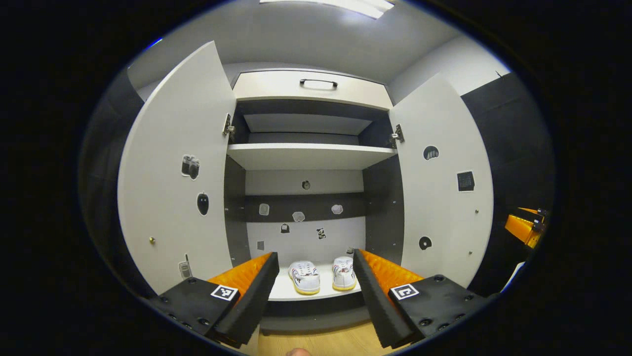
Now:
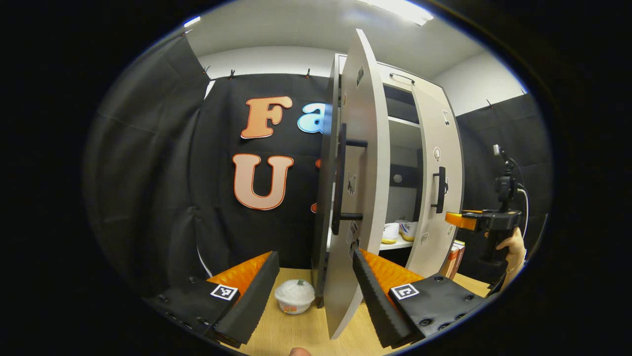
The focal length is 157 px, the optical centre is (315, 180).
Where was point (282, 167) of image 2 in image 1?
hidden
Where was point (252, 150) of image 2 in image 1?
hidden
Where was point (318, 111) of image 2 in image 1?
hidden
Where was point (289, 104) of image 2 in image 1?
hidden
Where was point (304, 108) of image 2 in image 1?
hidden
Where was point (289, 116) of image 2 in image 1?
hidden
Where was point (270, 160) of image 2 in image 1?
hidden
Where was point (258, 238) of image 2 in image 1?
hidden
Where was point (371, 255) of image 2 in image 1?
on the gripper
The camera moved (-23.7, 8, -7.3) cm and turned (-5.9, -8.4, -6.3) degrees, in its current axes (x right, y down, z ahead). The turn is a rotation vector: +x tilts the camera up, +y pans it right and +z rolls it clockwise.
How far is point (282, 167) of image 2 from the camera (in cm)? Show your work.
Same point in image 1: hidden, so can't triangulate
Depth by eye ≈ 67.9 cm
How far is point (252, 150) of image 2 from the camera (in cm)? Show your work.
Same point in image 1: hidden, so can't triangulate
Depth by eye ≈ 66.8 cm
